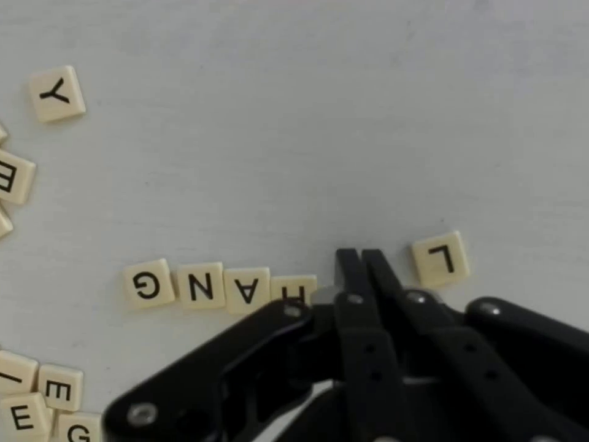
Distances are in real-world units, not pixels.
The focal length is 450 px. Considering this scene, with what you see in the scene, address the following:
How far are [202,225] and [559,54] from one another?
149mm

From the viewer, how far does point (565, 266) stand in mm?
179

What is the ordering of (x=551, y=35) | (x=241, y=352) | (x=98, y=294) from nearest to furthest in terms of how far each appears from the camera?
(x=241, y=352), (x=551, y=35), (x=98, y=294)

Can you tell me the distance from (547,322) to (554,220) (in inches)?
2.91

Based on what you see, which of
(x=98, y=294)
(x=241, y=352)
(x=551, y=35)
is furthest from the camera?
(x=98, y=294)

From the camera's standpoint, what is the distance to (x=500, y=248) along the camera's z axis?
17.9cm

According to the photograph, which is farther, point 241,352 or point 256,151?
point 256,151

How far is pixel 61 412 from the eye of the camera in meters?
0.202

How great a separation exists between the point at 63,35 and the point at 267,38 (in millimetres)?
80

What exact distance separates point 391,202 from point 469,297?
0.050 meters

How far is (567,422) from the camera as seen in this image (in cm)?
7.8

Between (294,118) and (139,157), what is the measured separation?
0.064m

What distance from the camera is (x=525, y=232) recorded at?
7.00 inches

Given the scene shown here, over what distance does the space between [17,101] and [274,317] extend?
143 millimetres

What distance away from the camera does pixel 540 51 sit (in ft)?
0.546

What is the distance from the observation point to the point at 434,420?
0.085 meters

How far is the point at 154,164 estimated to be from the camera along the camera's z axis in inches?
7.10

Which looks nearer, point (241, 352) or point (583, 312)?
point (241, 352)

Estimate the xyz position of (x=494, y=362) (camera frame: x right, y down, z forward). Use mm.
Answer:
(41, 29, 94)

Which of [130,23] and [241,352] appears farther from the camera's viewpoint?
[130,23]

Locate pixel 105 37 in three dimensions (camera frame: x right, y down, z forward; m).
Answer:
(-0.073, -0.071, 0.173)

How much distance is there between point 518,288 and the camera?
18.2 centimetres

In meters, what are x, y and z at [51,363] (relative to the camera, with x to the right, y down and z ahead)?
(-0.109, 0.064, 0.199)
